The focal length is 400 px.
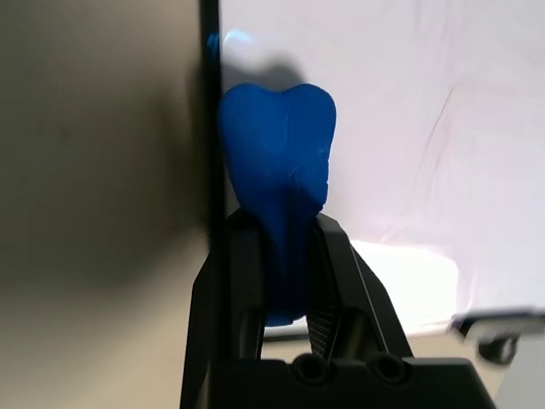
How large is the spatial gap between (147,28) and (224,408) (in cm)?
10.6

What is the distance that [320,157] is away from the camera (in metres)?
0.121

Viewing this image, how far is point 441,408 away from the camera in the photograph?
0.060 metres

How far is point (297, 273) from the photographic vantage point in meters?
0.115

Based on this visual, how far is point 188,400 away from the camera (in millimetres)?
70

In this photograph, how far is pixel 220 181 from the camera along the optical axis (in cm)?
15.1

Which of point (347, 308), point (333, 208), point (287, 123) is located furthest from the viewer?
point (333, 208)

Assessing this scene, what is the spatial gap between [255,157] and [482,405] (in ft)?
0.264

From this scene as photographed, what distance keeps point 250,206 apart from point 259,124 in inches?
0.95

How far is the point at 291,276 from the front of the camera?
0.115 m

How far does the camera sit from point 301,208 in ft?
0.390

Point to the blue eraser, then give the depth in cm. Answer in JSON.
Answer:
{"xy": [277, 169], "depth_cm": 11.8}

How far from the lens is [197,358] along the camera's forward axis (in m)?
0.077

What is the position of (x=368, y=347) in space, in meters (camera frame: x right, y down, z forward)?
(0.020, 0.030, 0.083)

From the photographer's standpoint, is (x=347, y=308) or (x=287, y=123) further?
(x=287, y=123)

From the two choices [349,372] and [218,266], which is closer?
[349,372]

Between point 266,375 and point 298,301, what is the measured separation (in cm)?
5.3

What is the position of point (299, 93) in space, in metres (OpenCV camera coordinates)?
(0.008, -0.033, 0.119)
